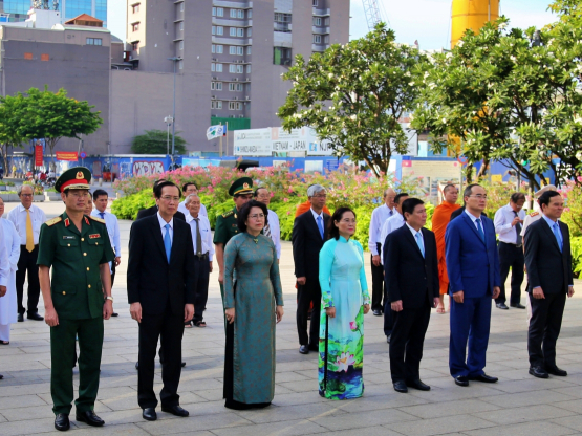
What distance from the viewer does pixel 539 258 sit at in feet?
27.6

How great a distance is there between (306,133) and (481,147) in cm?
3597

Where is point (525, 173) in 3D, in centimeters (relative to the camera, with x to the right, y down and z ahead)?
(475, -90, 1803)

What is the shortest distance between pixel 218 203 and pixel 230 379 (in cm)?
1863

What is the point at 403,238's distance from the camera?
770 centimetres

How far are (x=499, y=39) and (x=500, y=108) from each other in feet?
4.57

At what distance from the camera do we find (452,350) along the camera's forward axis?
26.4ft

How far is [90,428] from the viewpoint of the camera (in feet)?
20.2

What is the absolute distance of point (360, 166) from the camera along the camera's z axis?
2801 centimetres

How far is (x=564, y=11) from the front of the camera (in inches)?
1081

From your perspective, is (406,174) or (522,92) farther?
(406,174)

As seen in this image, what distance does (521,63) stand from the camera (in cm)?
1754

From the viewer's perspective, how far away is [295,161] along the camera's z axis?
44608 millimetres

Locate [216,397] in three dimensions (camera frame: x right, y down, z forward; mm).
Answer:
(-630, 1525, 7229)

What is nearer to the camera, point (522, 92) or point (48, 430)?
point (48, 430)

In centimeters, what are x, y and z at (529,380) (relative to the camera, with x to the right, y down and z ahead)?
(223, 154, 829)

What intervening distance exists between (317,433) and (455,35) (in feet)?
150

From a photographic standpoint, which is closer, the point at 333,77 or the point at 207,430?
the point at 207,430

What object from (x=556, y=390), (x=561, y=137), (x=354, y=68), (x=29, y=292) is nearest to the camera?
(x=556, y=390)

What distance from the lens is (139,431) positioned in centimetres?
614

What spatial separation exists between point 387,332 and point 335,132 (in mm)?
17287

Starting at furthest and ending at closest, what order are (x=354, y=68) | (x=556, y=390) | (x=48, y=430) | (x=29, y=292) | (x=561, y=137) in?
1. (x=354, y=68)
2. (x=561, y=137)
3. (x=29, y=292)
4. (x=556, y=390)
5. (x=48, y=430)

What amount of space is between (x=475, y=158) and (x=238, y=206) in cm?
1142
